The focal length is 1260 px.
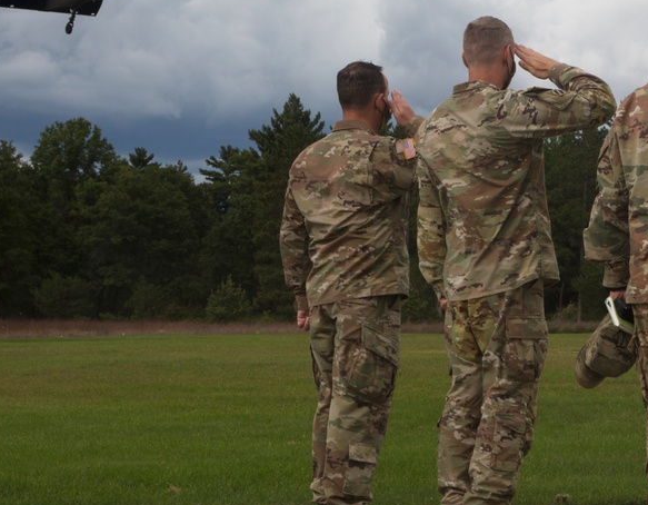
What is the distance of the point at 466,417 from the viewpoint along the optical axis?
5.59 metres

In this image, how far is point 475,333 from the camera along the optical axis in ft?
18.1

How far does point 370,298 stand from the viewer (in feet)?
20.1

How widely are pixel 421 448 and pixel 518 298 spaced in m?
5.84

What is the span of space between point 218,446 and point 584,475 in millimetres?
3822

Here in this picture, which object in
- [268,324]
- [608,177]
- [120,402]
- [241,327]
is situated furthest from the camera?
[268,324]

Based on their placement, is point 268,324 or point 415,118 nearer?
point 415,118

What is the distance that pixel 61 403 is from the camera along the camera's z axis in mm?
17371

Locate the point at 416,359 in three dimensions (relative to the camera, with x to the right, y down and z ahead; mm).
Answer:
(2029, 2354, 27614)

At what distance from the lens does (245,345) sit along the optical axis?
1477 inches

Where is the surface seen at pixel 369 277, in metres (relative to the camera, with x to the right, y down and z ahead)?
(0.22, 0.12, 6.14)

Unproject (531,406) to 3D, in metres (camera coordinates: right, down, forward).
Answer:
(0.91, 0.67, 5.46)

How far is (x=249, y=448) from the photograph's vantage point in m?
11.3

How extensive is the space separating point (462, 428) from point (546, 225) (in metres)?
0.98

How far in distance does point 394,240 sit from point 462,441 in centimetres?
114

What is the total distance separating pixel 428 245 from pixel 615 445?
5861 mm

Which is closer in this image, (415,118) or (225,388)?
(415,118)

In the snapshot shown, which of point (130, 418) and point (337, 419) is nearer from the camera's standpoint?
point (337, 419)

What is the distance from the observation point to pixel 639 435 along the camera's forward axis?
12.2 m

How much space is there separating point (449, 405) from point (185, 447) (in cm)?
621

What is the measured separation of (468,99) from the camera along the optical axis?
576 cm

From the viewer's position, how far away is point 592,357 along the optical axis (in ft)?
18.1

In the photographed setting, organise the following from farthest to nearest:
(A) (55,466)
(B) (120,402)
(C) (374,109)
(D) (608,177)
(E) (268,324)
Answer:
(E) (268,324), (B) (120,402), (A) (55,466), (C) (374,109), (D) (608,177)
